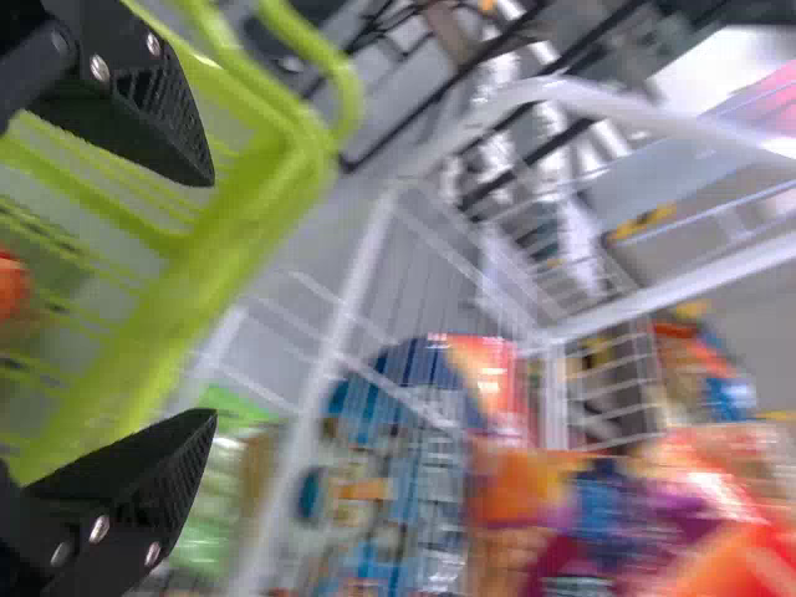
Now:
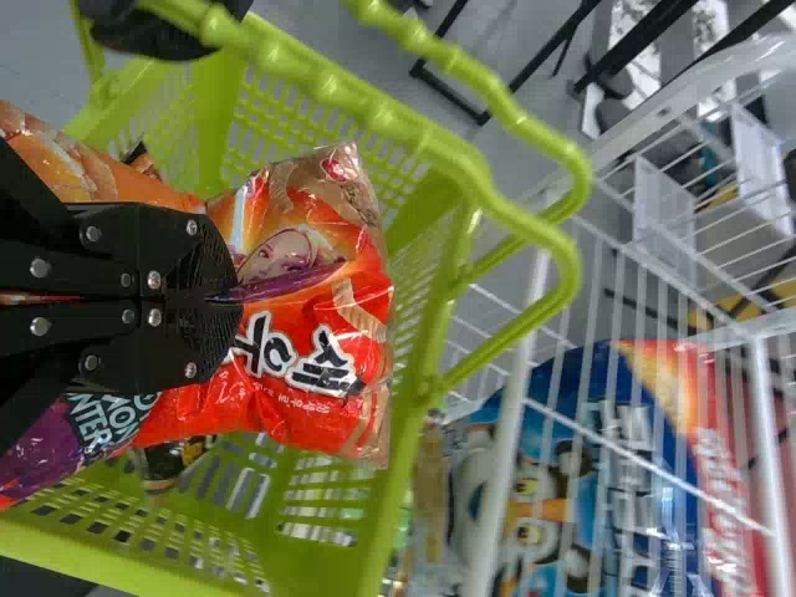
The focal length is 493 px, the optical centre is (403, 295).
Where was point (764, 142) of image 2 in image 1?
[586, 221]
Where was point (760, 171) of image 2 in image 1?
[583, 243]
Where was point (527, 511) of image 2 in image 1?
[348, 492]
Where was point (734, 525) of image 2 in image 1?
hidden
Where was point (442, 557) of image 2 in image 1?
hidden
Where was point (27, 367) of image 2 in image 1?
on the gripper
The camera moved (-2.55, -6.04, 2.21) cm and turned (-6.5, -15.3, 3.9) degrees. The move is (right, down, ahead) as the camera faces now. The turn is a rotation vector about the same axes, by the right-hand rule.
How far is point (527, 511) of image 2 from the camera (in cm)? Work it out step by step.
Match in image 1: (348, 492)
Lens distortion: small
Without the rotation = (348, 492) rotated by (6.5, 15.3, -3.9) degrees = (491, 430)
Shift in y = 430 - 511 = -81 px
Pixels from centre = 430 - 295 = 135 px
Depth = (focal length * move down - pixels from centre * move ahead) / shift = (493 * (-6.04) - 135 * 2.21) / (-81) = (-2977.72 - 298.35) / (-81) = -3276.07 / (-81) = 40.4 cm
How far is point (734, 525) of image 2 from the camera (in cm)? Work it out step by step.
Match in image 1: hidden, so can't triangulate
Estimated depth ≈ 35.9 cm
